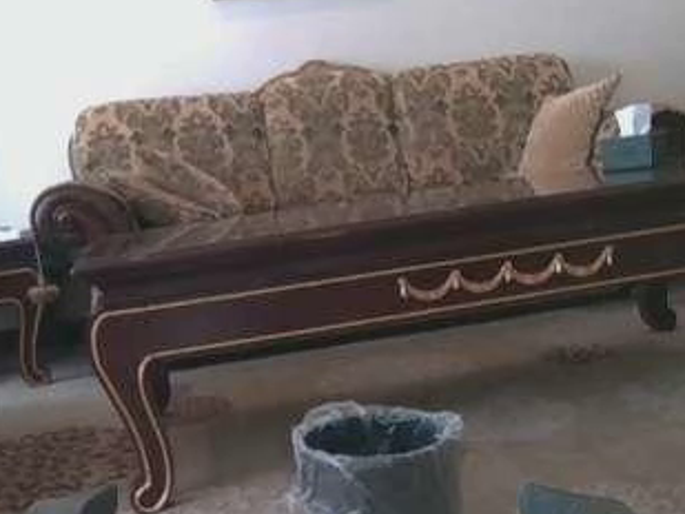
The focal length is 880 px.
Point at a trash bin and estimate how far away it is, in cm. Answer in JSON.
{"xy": [380, 466], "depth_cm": 109.9}
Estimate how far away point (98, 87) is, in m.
3.646
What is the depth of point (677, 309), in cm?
285.0
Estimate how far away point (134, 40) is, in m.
3.637
